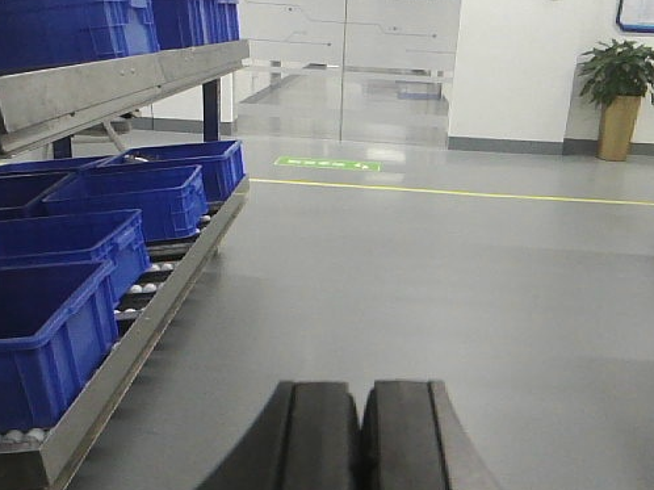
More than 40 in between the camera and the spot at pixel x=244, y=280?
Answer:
Yep.
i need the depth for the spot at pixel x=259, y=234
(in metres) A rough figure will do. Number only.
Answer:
3.12
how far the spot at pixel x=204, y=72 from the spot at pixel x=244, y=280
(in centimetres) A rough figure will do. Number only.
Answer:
94
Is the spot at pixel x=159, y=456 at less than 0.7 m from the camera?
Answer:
Nope.
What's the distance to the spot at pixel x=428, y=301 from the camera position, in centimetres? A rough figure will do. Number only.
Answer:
244
